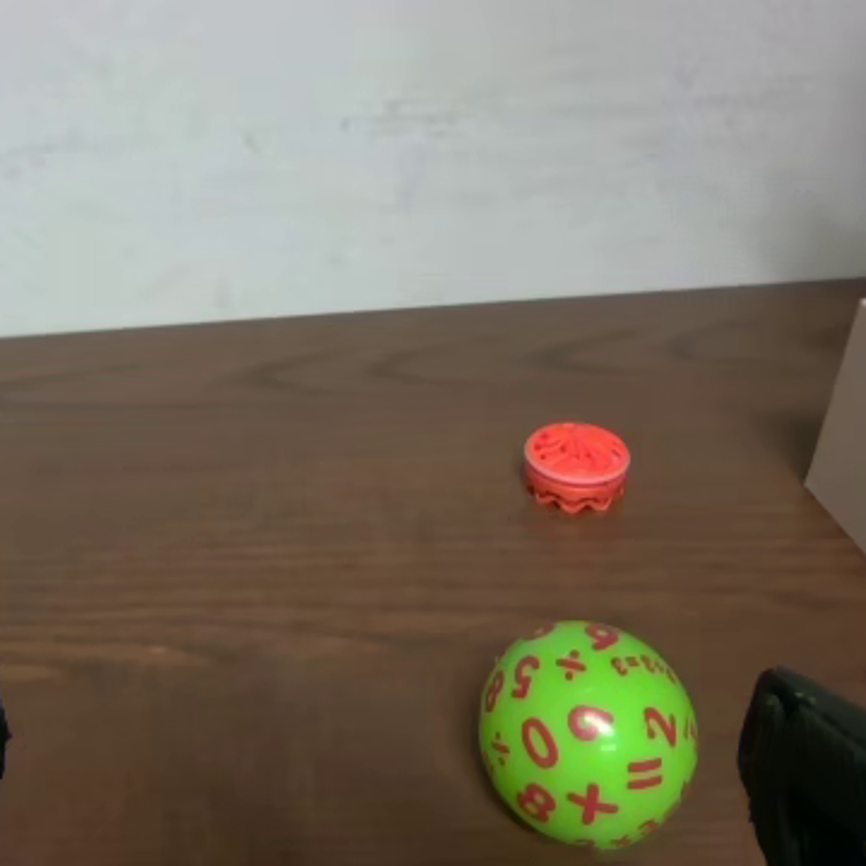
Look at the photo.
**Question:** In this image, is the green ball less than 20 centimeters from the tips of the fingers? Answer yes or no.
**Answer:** Yes

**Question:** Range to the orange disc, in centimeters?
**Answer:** 39.1 centimeters

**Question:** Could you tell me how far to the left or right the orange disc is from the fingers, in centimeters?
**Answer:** 10.8 centimeters to the right

